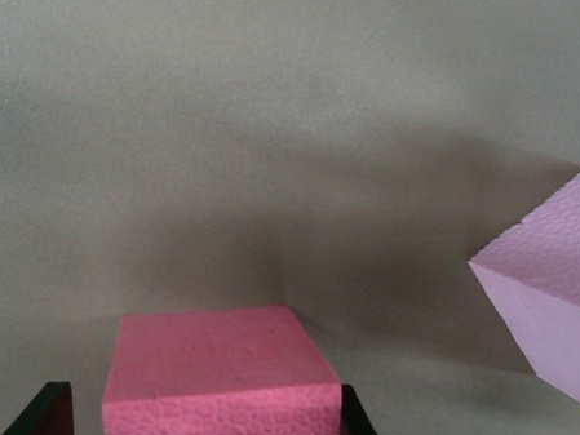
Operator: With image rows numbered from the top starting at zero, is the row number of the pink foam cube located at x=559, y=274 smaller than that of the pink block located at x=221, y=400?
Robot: yes
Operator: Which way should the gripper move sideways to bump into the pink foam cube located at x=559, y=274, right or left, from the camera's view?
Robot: right
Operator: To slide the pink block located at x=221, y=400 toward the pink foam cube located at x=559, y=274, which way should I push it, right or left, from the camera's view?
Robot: right
